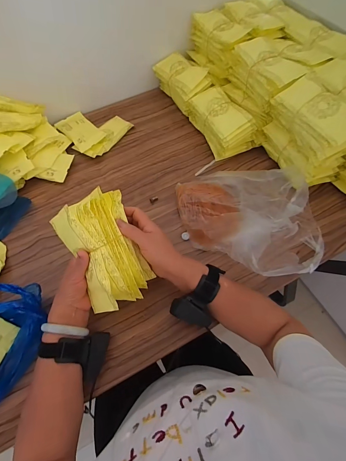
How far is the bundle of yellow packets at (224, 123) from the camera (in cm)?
64.1
